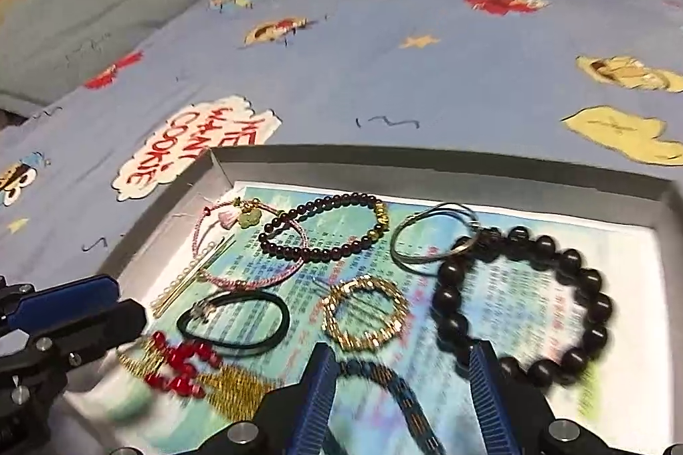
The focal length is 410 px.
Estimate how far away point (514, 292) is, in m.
0.186
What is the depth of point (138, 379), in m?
0.174
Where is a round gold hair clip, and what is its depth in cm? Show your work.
Location: (372, 340)
Opposite edges: (323, 315), (408, 310)
Apparent span = sqrt((408 - 323)^2 + (315 - 310)^2) = 85 px
True span ≈ 4.0 cm
Distance from the camera = focal length * true span / apparent span = 410 * 4.0 / 85 = 19.3 cm
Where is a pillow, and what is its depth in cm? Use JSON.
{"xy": [86, 17], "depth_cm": 58.5}
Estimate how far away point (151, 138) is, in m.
0.347
